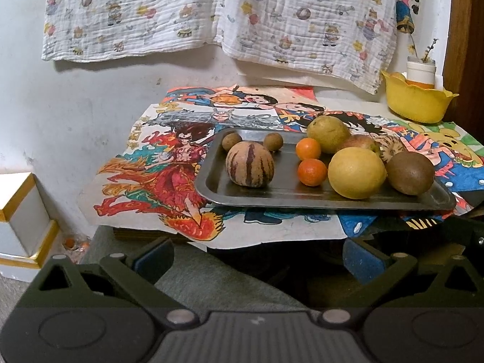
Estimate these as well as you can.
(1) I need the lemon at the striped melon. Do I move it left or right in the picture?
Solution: Left.
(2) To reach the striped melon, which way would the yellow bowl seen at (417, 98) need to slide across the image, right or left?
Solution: Left.
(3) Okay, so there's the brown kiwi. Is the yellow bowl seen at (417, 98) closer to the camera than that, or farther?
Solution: Farther.
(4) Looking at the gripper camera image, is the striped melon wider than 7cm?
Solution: No.
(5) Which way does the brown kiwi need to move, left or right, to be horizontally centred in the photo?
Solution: Left.
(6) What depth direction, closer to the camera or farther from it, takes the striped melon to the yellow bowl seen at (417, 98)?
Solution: Farther.
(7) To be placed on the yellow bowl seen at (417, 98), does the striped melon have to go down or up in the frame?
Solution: Up.
